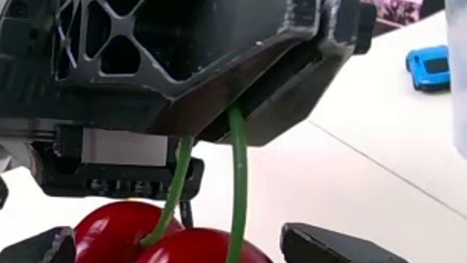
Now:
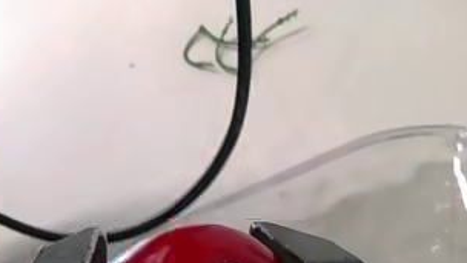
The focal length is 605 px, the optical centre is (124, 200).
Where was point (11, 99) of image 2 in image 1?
out of view
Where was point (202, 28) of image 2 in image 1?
out of view
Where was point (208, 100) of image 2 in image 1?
out of view
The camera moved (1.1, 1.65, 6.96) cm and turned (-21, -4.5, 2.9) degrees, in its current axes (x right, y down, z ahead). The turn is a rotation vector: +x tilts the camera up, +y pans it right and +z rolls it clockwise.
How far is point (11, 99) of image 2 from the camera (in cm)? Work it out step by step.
In image 1: out of view, so can't triangulate
Estimated depth ≈ 41.0 cm
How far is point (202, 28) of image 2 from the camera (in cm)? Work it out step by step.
In image 1: out of view, so can't triangulate
Estimated depth ≈ 37.2 cm
